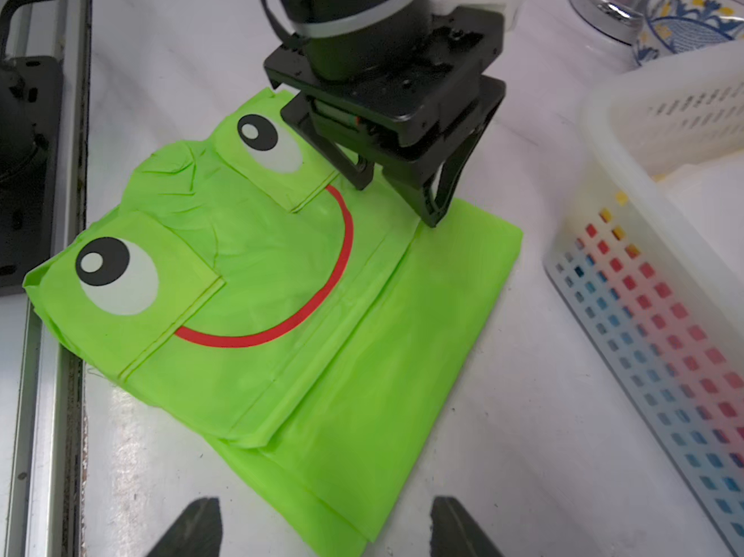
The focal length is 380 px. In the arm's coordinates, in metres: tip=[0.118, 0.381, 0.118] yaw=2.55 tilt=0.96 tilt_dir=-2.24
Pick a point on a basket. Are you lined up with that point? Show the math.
Basket: at (677, 345)
Where the gripper would land if lowered vertically: (308, 519)
Offset right in the picture ~ 0.171 m
Offset up in the picture ~ 0.069 m
Picture right, in the arm's axes = (cos(yaw), sin(yaw)) = (cos(2.55), sin(2.55)) = (-0.830, 0.558)
Picture up, in the arm's axes = (-sin(yaw), cos(yaw)) = (-0.558, -0.830)
Move = offset right * picture right + offset up * picture up = 0.171 * (-0.830, 0.558) + 0.069 * (-0.558, -0.830) = (-0.180, 0.038) m
Goal = tip + move = (0.118, 0.381) + (-0.180, 0.038) = (-0.062, 0.419) m
Length of the move = sqrt((-0.180)**2 + 0.038**2) = 0.184 m
Lined up (within 0.02 m)? 0.184 >= 0.02, so no
